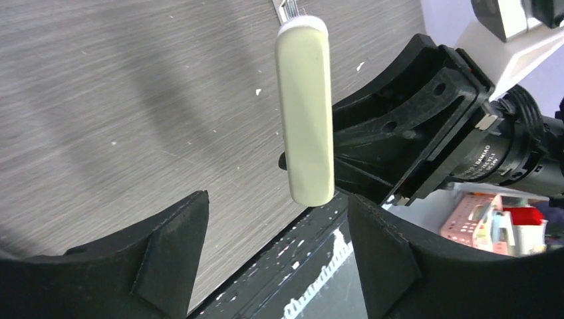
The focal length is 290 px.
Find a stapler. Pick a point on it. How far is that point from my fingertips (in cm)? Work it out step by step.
Where the fingertips would meet: at (277, 195), depth ≈ 14.9 cm
Stapler: at (304, 113), depth ≈ 15.4 cm
Ahead = object depth - fingertip depth = 15.4 - 14.9 = 0.5 cm
Right of the fingertips ≈ 1.5 cm
Down from the fingertips ≈ -4.4 cm
Distance = √(ahead² + right² + down²) = √(0.5² + 1.5² + (-4.4)²) = 4.7 cm
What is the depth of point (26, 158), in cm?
23.8
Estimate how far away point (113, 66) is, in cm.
27.5
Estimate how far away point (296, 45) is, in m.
0.140
